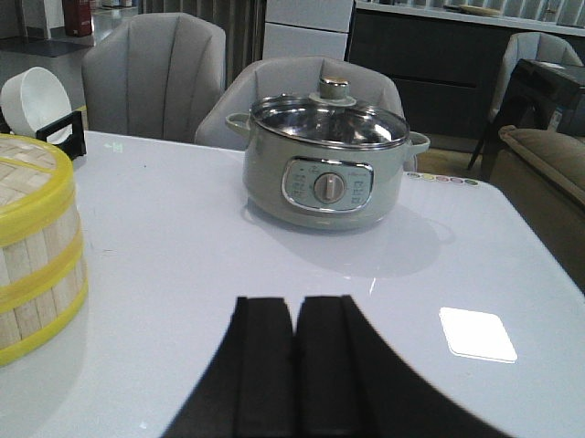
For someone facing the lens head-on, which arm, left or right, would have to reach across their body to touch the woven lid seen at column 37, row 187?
Left
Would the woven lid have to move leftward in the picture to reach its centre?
No
